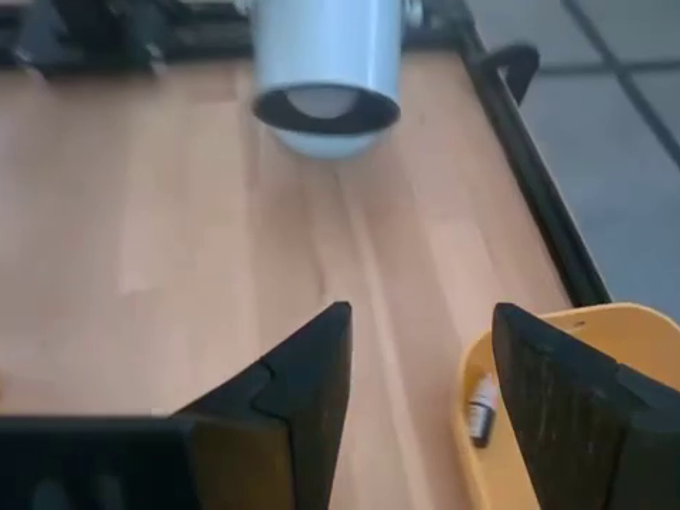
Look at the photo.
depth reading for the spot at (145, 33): 44.8 centimetres
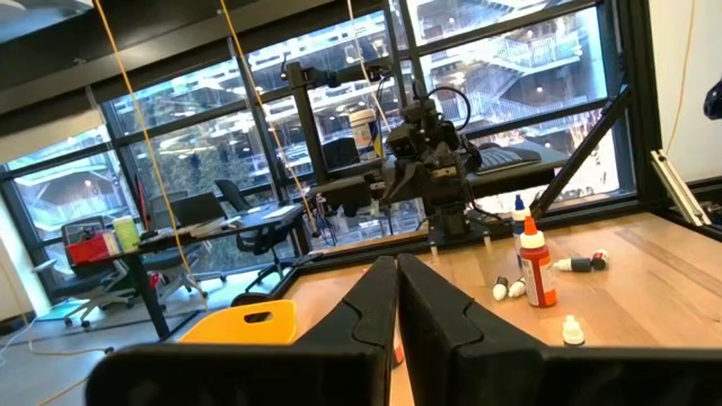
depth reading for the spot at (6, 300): 383.2 centimetres
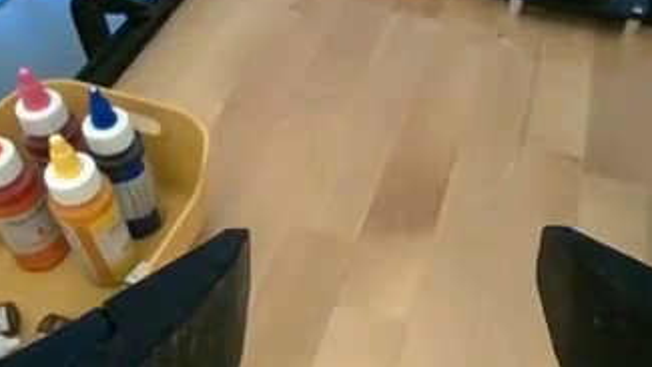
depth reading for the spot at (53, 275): 42.6 centimetres
